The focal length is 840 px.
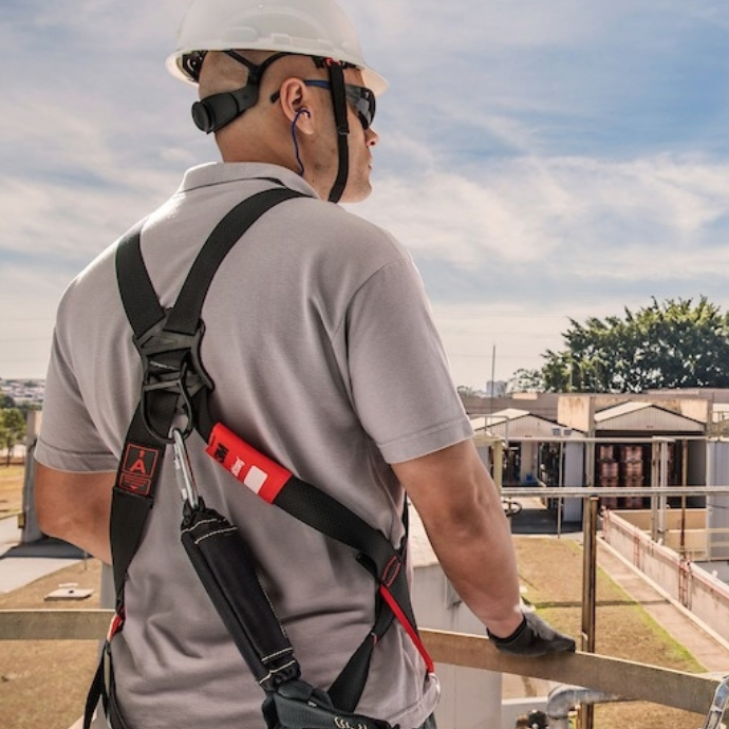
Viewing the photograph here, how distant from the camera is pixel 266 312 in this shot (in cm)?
117

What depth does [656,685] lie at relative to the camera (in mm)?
1657

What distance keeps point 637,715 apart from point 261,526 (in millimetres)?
12033

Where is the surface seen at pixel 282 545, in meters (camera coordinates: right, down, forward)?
(-0.12, 0.26, 1.25)

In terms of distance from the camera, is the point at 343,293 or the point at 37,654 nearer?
the point at 343,293

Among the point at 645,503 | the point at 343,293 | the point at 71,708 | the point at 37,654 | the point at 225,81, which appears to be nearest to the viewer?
the point at 343,293

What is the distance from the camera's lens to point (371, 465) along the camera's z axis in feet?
4.19

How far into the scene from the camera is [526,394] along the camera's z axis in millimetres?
44659

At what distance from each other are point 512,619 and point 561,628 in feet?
45.6

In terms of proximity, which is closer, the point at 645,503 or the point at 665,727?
the point at 665,727

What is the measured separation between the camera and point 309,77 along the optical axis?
1.47 meters

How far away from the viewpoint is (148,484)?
1306 mm

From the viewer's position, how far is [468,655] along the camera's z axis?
177 centimetres

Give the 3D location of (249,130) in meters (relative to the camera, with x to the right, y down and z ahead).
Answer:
(-0.19, -0.40, 1.43)

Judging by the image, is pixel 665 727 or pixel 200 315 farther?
pixel 665 727

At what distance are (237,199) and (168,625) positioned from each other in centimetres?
66

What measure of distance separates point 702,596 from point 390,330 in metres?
16.7

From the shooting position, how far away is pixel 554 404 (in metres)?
41.5

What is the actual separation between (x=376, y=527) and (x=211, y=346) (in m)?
0.36

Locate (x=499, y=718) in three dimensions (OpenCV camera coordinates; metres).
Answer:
(0.91, 2.37, 5.63)

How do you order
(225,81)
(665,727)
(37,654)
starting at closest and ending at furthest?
(225,81), (665,727), (37,654)

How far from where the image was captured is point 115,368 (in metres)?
1.37

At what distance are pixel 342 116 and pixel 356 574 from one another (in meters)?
0.78
